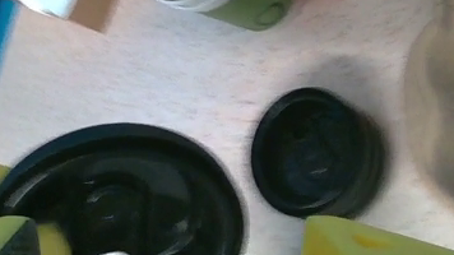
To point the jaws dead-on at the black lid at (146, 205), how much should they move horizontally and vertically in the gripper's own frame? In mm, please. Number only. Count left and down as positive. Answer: (+6, +47)
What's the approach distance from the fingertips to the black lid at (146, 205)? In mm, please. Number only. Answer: 60
